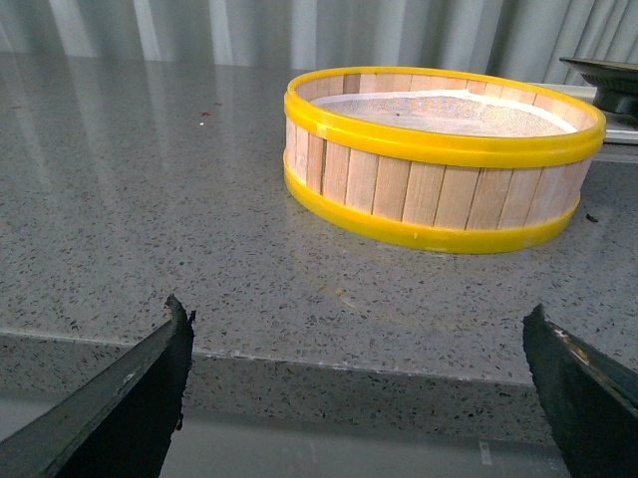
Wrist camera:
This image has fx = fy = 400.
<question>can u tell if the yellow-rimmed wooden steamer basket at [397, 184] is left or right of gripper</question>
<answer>That's right.</answer>
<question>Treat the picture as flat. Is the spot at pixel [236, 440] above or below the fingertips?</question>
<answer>The spot at pixel [236, 440] appears below the fingertips in the picture.</answer>
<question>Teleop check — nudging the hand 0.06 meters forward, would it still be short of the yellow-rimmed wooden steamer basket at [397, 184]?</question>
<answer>Yes.</answer>
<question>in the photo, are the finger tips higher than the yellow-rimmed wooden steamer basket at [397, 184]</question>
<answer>No.</answer>
